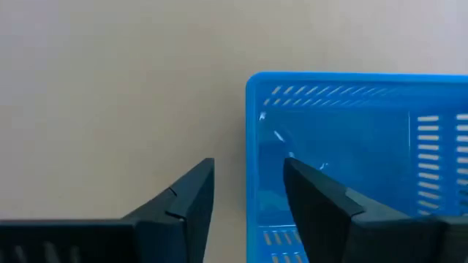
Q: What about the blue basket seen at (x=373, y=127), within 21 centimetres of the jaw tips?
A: yes
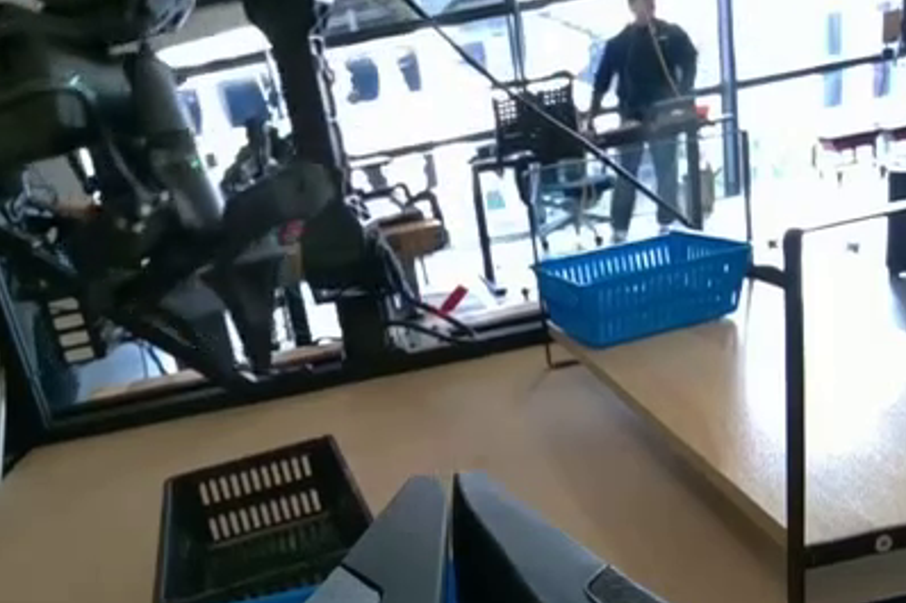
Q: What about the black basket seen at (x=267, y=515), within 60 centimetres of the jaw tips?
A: yes
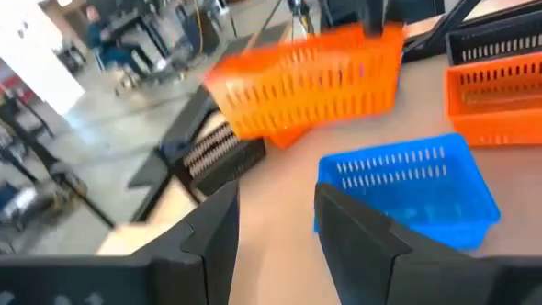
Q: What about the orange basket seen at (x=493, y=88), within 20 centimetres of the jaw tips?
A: no
